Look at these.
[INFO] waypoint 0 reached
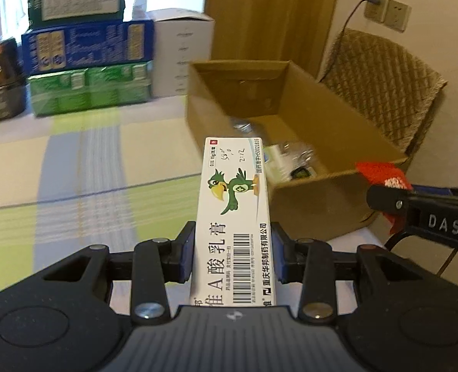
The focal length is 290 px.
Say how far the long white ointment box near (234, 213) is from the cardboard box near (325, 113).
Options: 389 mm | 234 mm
389 mm
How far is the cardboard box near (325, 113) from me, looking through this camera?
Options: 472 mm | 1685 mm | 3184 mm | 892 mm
472 mm
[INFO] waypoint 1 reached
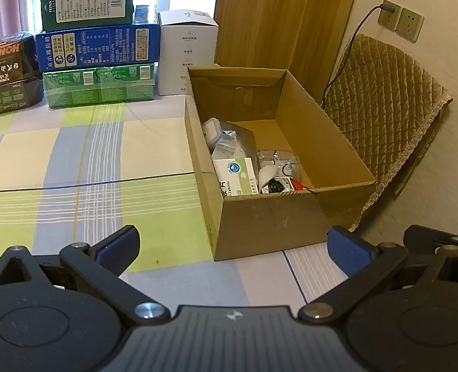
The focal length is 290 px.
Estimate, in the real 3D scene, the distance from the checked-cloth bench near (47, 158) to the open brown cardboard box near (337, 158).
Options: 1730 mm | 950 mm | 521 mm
521 mm
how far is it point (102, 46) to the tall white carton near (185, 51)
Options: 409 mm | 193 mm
193 mm
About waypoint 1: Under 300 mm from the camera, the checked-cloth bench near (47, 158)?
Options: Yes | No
No
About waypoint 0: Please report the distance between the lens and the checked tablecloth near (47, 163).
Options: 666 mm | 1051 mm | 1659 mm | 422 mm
422 mm
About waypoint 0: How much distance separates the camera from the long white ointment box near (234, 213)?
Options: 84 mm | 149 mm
149 mm
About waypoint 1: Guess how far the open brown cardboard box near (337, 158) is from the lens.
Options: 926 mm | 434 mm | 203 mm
434 mm
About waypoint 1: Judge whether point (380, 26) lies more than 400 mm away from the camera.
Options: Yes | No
Yes
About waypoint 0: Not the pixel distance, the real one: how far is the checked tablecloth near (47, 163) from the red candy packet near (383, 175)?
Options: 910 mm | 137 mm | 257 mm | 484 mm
484 mm
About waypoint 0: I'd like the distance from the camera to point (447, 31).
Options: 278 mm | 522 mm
522 mm
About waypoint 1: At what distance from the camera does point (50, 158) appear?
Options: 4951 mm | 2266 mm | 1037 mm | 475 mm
475 mm
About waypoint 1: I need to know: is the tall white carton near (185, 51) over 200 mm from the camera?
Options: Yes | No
Yes
